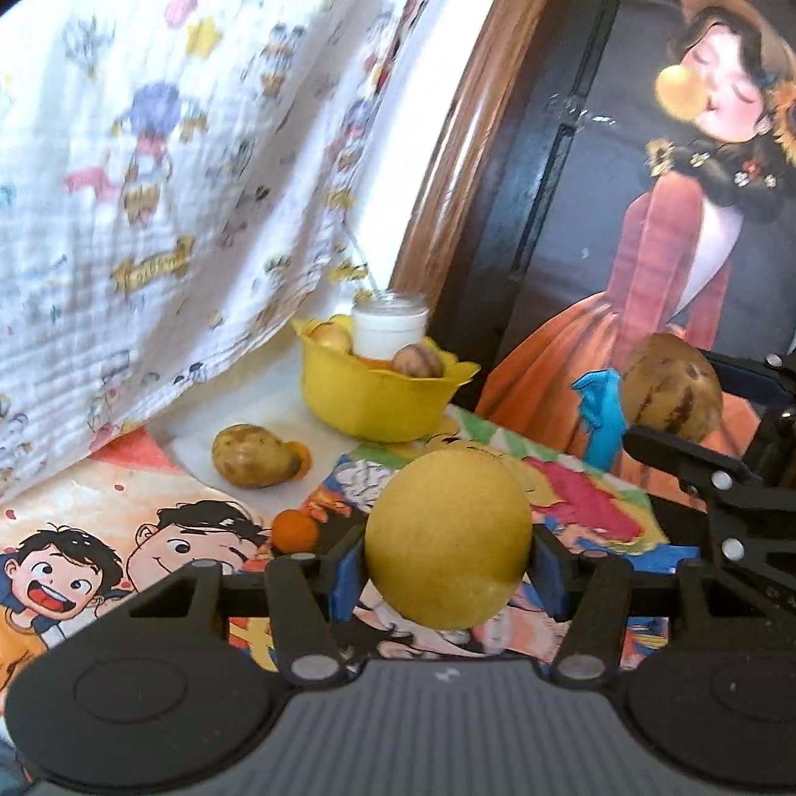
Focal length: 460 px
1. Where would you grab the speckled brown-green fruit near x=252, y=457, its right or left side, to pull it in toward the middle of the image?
right
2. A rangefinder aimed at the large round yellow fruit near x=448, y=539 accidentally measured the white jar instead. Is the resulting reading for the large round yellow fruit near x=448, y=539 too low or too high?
too high
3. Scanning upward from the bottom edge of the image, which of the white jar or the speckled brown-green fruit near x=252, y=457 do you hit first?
the speckled brown-green fruit
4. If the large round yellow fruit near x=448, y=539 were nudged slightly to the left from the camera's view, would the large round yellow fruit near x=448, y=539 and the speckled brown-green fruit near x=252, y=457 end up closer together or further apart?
closer together
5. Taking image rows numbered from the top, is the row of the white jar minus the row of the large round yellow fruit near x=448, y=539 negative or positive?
negative
